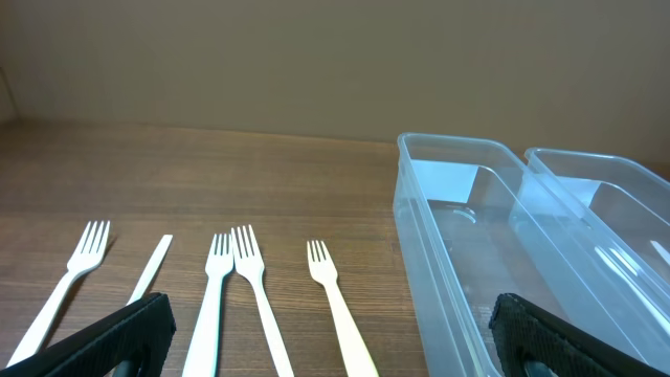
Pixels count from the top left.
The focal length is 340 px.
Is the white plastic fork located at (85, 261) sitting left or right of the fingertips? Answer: left
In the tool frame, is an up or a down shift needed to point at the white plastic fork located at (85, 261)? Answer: down
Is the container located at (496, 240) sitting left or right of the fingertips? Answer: right
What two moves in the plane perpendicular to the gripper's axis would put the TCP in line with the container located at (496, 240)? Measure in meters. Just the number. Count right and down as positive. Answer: [0.194, 0.162]
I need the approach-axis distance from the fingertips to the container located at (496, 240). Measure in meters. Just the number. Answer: 0.268
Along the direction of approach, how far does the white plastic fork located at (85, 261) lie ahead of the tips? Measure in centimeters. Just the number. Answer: 18.9
